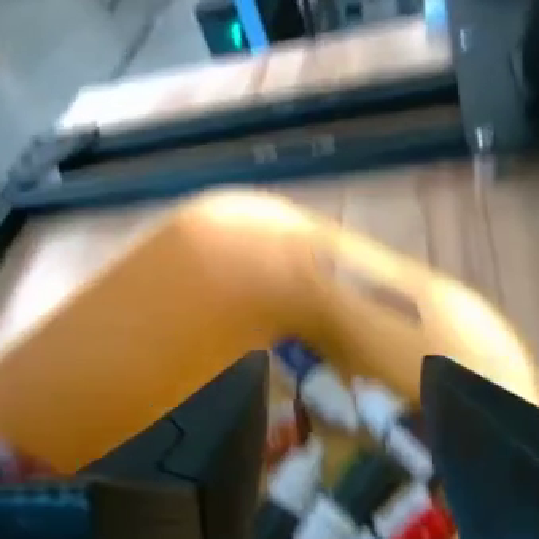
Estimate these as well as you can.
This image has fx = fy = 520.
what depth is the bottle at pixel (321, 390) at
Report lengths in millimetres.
185 millimetres
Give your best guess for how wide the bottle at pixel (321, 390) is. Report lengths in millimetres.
16 millimetres
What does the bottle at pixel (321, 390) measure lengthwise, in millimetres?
44 millimetres
